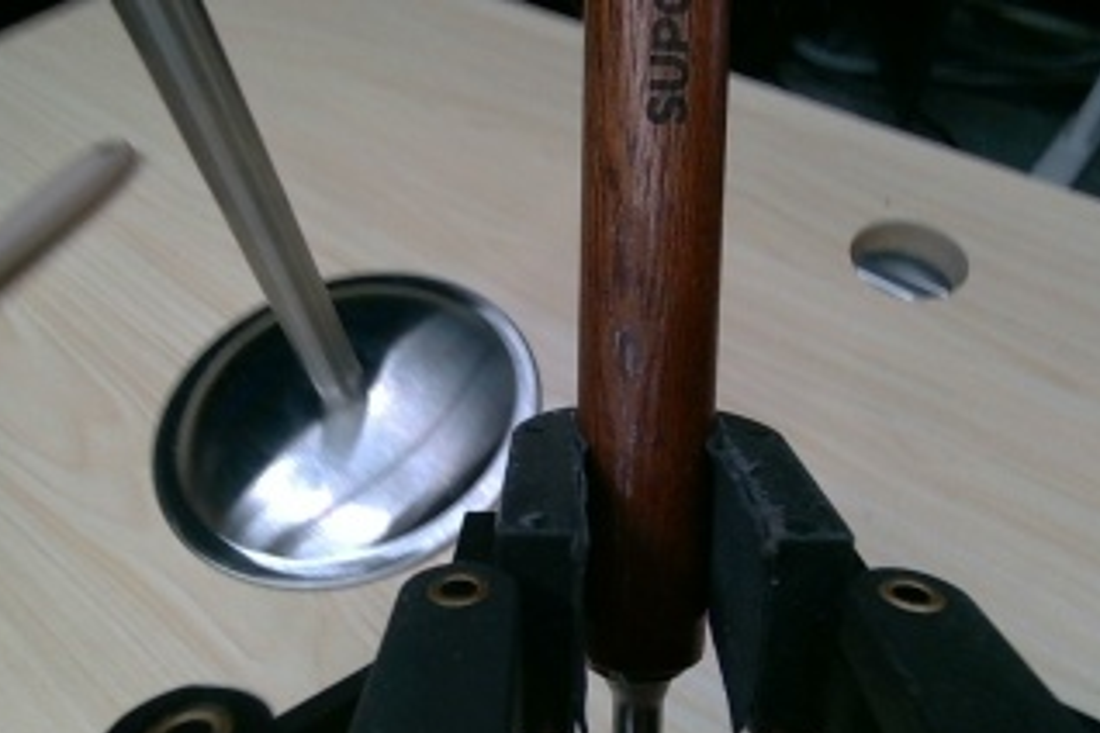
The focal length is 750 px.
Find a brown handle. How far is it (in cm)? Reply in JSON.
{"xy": [655, 39], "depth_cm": 7.9}
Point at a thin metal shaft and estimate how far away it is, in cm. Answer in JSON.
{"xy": [278, 254], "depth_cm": 22.1}
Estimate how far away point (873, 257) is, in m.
0.33
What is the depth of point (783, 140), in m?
0.38
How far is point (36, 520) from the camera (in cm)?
27.1
